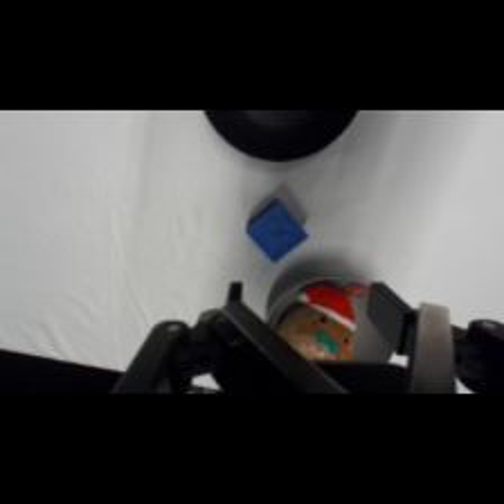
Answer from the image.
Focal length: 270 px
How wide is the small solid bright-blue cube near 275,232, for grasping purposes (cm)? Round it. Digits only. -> 5
